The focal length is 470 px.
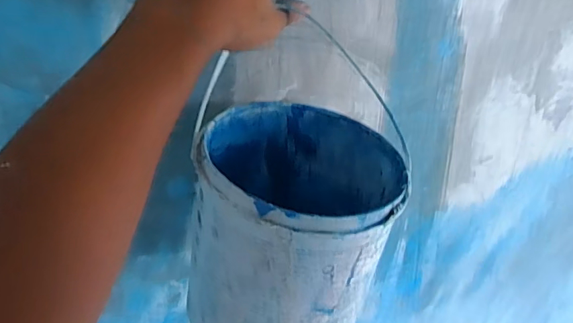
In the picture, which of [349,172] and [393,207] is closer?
[393,207]

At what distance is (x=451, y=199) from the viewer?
25.05 inches

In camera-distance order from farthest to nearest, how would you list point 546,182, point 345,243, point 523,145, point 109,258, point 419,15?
point 546,182 > point 523,145 > point 419,15 > point 345,243 > point 109,258

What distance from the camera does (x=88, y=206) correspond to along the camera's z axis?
0.782ft

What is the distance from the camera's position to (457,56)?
1.675 ft

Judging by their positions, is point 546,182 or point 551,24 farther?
point 546,182

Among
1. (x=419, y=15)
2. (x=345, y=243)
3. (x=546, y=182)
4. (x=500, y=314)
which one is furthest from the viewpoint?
(x=500, y=314)

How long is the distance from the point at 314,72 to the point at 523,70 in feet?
0.898

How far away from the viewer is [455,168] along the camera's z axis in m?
0.606

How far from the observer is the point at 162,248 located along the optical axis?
1.693 ft

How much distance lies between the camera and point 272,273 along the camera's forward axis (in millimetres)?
351

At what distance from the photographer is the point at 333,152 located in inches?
19.02

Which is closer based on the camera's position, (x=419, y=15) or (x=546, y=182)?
(x=419, y=15)

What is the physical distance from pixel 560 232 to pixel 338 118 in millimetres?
529

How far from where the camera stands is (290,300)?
0.364 meters

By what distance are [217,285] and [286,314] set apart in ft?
0.207

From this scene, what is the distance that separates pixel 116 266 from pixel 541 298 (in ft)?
2.893

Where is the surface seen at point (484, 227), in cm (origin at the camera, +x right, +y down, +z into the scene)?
(30.4, 10.0, 69.9)

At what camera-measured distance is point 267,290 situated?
1.184 feet

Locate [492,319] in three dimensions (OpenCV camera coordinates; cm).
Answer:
(39.2, 30.0, 86.4)

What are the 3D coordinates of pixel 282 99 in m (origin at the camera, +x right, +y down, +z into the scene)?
(-0.003, -0.061, 0.465)

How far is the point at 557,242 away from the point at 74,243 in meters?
0.796

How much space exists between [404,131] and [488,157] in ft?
0.494
